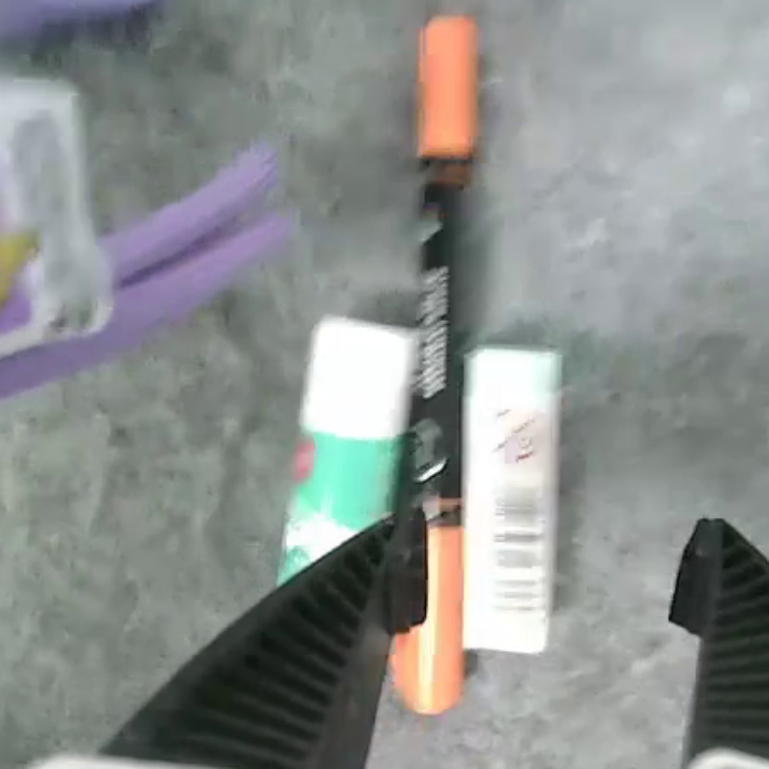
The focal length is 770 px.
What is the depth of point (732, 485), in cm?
16.0
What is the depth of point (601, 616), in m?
0.165
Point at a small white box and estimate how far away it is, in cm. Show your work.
Position in the image: (514, 384)
Endpoints: (506, 650), (513, 348)
Size in pixels = sqrt((513 - 506)^2 + (650 - 348)^2) = 302 px
True size ≈ 5.9 cm
Distance = focal length * true size / size in pixels = 770 * 5.9 / 302 = 15.0 cm
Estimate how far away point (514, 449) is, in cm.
14.7
